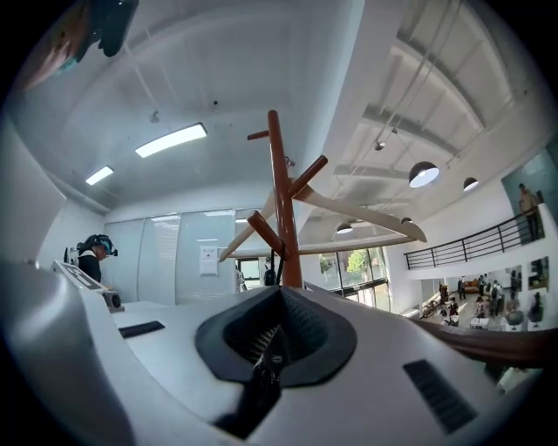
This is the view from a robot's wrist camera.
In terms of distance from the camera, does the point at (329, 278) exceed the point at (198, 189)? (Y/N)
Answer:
Y.
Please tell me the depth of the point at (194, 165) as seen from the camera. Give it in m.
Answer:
2.38
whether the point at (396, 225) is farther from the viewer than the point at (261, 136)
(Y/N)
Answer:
N.
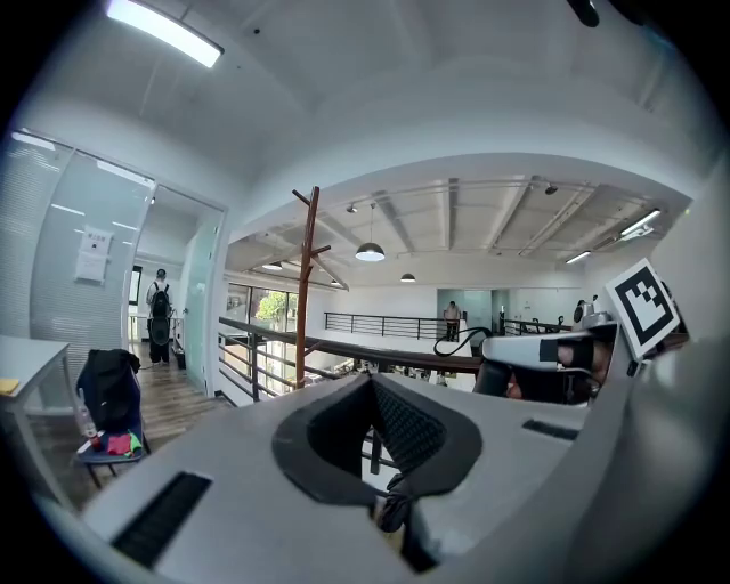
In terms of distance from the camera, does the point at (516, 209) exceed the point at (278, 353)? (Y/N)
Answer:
N.
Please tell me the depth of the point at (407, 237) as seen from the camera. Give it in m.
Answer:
5.10
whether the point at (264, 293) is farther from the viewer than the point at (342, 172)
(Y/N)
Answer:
Y.
